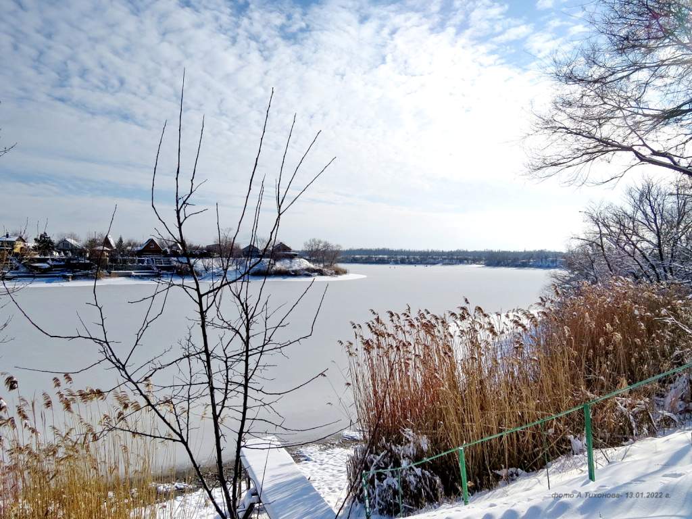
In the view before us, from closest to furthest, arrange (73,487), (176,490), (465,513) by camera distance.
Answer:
(465,513) < (73,487) < (176,490)

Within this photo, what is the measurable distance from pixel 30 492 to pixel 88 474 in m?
0.36

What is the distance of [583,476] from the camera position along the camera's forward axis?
2494mm

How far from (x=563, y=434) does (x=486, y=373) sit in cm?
81

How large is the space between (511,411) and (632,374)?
6.60ft

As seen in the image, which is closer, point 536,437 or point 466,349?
point 536,437

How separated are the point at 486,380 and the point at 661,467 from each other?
1.83 meters

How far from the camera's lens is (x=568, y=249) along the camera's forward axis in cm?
1384

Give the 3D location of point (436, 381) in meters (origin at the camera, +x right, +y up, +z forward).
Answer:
(0.84, -1.12, 3.88)

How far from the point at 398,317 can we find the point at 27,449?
3455 mm

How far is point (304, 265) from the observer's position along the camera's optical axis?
127 feet

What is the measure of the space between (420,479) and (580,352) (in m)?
2.59

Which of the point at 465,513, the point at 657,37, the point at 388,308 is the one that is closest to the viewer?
the point at 465,513

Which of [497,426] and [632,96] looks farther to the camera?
[632,96]

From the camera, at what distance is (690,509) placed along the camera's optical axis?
163 centimetres

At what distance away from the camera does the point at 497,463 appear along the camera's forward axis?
138 inches

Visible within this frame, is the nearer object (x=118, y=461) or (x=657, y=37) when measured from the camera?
(x=118, y=461)

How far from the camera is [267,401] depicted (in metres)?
6.03

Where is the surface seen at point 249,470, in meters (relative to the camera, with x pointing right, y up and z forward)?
(-0.93, -2.02, 4.02)

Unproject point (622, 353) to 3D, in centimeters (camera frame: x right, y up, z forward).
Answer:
(295, -100, 449)

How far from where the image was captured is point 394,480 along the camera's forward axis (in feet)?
11.4

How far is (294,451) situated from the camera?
17.2ft

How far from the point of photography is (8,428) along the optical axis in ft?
16.2
